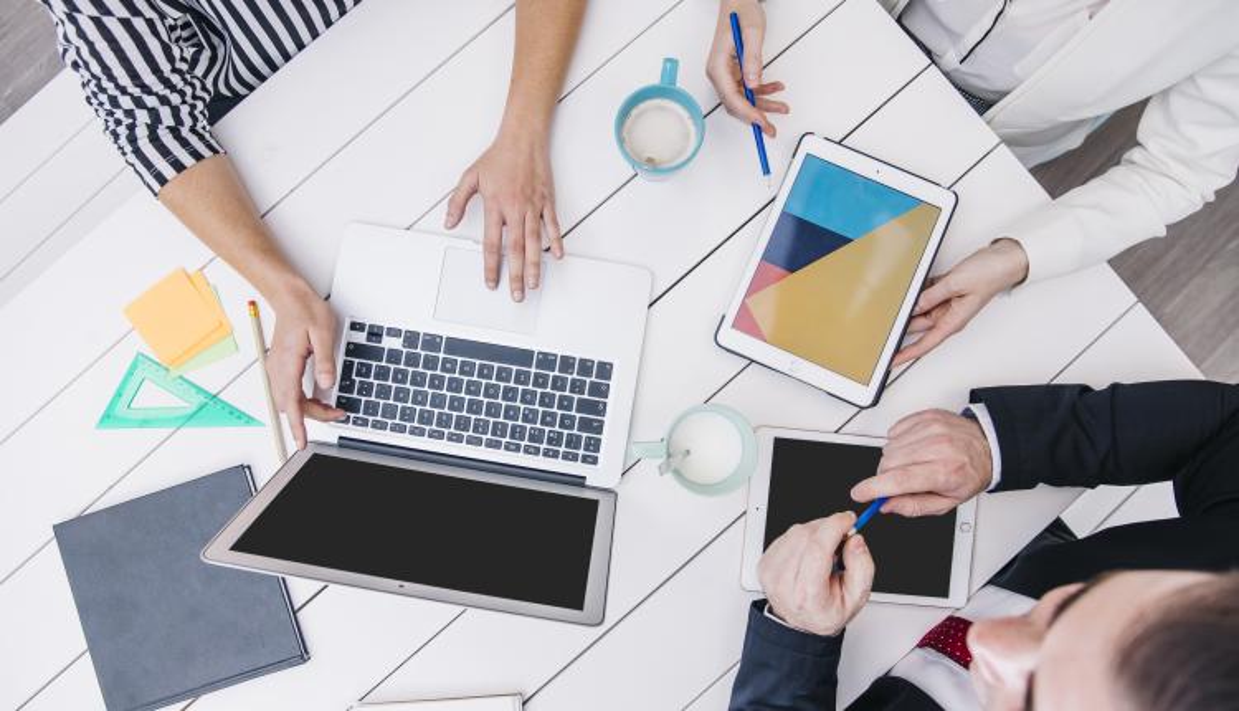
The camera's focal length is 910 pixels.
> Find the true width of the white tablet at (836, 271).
16.8 centimeters
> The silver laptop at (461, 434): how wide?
37.0 centimeters
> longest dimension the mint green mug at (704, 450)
12.3 centimeters
